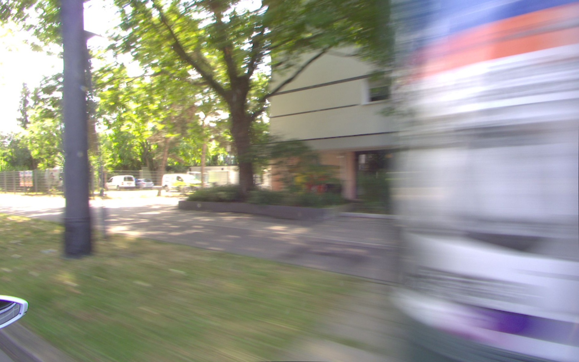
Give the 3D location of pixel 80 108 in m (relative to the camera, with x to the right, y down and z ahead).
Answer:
(-3.85, -1.38, 5.45)

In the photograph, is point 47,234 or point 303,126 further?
point 303,126

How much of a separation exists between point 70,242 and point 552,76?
678 cm

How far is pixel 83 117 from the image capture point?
5.44 m

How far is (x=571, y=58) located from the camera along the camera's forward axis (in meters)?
1.47

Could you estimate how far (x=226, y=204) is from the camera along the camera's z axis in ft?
35.5

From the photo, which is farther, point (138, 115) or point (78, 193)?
point (138, 115)

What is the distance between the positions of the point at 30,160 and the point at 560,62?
48541 mm

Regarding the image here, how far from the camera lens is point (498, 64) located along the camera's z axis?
161 centimetres

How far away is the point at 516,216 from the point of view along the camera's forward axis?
159 centimetres

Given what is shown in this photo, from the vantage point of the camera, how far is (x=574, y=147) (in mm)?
1459

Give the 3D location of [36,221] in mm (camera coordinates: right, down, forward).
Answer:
(-8308, 1107, 9713)

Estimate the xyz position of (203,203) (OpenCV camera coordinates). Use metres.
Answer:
(-3.35, 0.62, 11.51)

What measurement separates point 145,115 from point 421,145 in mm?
15549

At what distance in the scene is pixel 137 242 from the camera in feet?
20.9

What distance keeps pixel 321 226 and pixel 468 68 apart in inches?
248

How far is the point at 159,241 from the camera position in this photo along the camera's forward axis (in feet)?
20.9

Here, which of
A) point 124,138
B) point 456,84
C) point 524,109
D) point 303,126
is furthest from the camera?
point 124,138

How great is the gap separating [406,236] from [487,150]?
5.22 metres

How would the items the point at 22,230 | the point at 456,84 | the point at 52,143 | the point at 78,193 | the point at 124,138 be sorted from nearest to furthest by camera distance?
the point at 456,84 → the point at 78,193 → the point at 22,230 → the point at 52,143 → the point at 124,138

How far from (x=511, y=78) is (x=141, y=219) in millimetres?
9996

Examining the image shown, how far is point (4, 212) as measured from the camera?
11.9m
